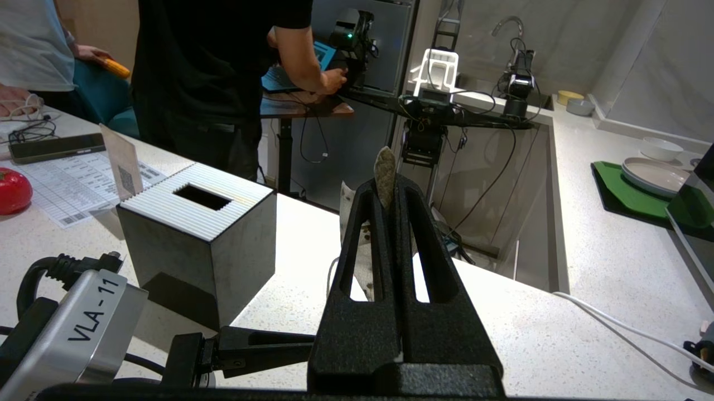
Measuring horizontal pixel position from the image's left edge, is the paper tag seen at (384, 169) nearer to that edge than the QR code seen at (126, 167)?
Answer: No.
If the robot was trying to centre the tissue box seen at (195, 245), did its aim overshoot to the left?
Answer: No.
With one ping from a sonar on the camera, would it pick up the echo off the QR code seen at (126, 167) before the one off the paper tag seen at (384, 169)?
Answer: No.
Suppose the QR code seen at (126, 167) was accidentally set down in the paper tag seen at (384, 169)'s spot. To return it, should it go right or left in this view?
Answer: Left.
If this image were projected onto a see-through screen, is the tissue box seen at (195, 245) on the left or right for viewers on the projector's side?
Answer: Left.
